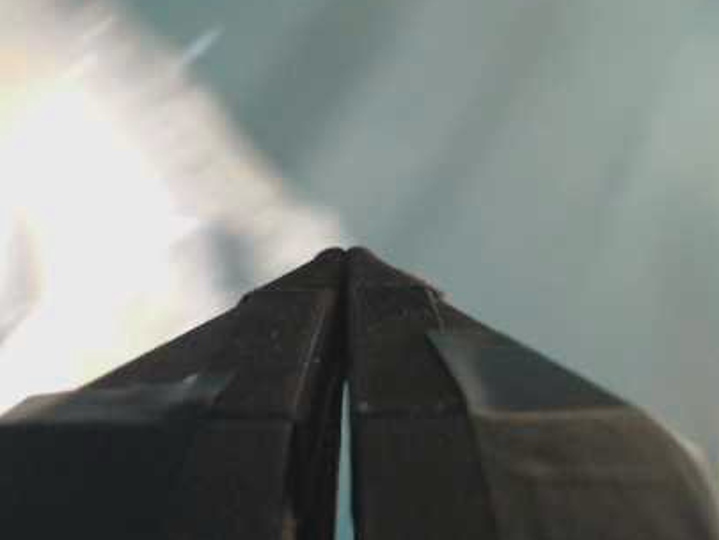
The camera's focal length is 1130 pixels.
Prompt: Roughly how far is the point at (165, 100) from the point at (430, 237) in the actual scene? No need to be exact.
Response: 0.12 m

Prompt: Roughly how far is the point at (162, 206) from the point at (549, 293) in the actual scene? No need to be exact.
Response: 0.20 m

Prompt: Roughly how far is the point at (655, 272) from the point at (221, 176) in the actual scene? No need to be exact.
Response: 0.26 m

Prompt: Tell me whether the point at (221, 176) is closer to the camera than the point at (430, 237). Write 1 for yes and 0 for no.
Response: 1

Prompt: How much distance separates the camera from the point at (162, 206)? No need to be exact.
Response: 0.35 m

